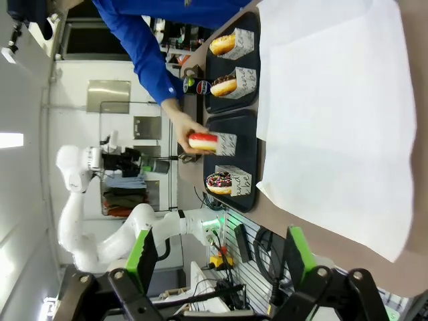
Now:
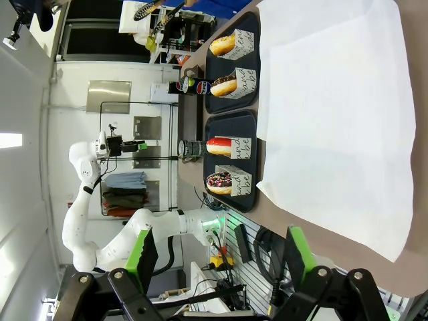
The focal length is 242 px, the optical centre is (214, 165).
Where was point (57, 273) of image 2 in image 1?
[58, 273]
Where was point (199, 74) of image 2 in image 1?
[199, 74]
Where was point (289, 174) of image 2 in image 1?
[289, 174]
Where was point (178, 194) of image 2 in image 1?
[178, 193]
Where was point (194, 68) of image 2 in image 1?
[194, 68]
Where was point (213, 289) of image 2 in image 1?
[213, 289]
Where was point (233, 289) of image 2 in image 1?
[232, 288]
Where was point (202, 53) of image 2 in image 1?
[202, 52]
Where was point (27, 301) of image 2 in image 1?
[27, 301]
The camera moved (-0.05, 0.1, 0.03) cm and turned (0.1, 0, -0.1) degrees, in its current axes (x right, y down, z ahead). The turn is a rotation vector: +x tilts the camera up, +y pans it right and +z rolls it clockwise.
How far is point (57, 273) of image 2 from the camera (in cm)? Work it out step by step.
Same point in image 1: (58, 273)
Lens distortion: too large to triangulate
Estimated depth ≈ 360.9 cm
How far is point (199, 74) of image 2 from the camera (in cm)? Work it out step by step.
Same point in image 1: (199, 74)
Lens distortion: too large to triangulate
Estimated depth ≈ 90.5 cm
